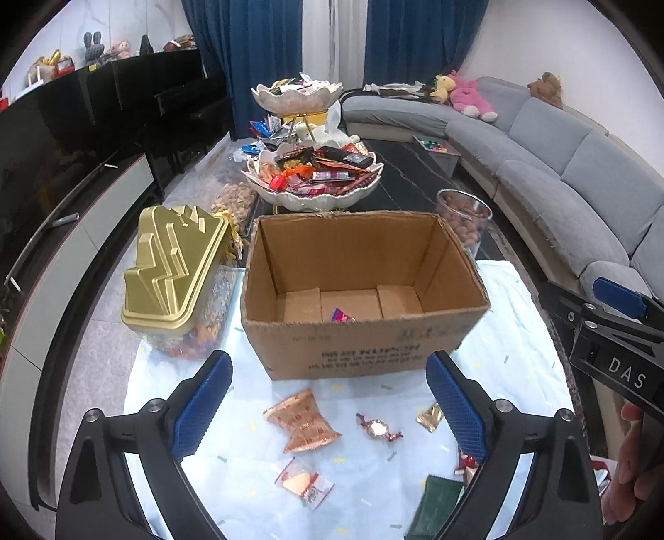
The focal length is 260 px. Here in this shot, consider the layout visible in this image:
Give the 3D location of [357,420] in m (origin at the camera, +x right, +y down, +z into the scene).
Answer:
(0.035, 0.171, 0.281)

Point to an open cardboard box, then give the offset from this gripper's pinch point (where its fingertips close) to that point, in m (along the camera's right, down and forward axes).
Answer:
(361,291), offset (0.052, -0.020, 0.271)

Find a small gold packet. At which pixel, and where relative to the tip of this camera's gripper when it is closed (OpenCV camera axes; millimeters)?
[430, 416], offset (127, 134, 140)

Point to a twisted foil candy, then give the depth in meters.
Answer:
(379, 428), 0.264 meters

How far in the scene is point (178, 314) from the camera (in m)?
0.257

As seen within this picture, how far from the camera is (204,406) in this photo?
8.0 cm

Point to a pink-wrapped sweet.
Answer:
(342, 316)

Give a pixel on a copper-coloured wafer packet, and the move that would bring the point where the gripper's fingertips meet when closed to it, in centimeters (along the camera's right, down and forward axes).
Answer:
[302, 420], offset (-2.9, 11.7, 11.9)

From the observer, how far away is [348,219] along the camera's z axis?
299 mm

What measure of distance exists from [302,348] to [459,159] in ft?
5.684

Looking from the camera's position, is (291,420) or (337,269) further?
(337,269)

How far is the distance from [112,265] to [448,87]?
2936 millimetres

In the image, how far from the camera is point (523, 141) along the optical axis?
4.075 feet

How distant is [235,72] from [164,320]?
2515mm

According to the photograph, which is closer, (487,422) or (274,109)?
(487,422)

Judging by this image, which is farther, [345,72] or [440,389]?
[345,72]

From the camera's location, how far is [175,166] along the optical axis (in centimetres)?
163.0

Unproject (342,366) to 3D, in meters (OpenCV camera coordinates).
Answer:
(0.016, 0.096, 0.280)

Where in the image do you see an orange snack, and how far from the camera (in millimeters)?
(306,484), 221 millimeters

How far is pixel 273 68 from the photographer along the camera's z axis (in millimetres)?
1668

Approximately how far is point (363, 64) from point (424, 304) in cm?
252.4

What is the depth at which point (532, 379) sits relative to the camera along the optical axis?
29.1cm

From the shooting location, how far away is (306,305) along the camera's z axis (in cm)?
37.8
